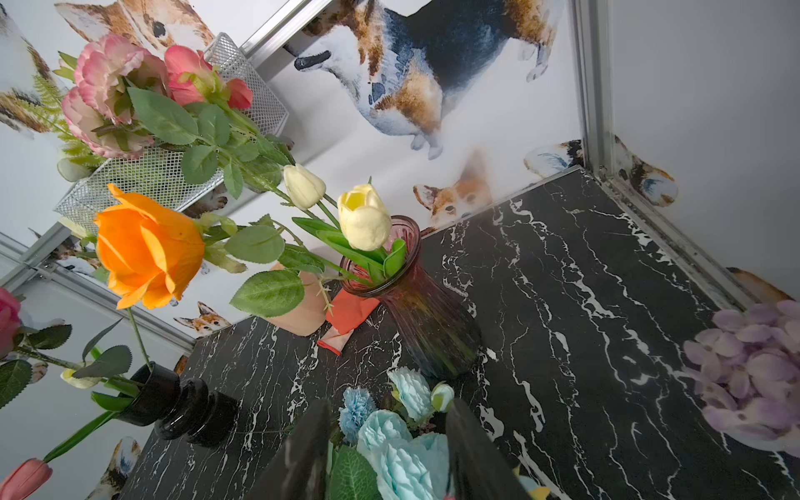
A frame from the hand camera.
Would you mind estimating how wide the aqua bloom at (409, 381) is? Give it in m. A grasp on the aqua bloom at (409, 381) requires a jaw opening of about 0.04m.
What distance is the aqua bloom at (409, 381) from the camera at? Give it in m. From the lens, the aqua bloom at (409, 381) is about 0.36m away.
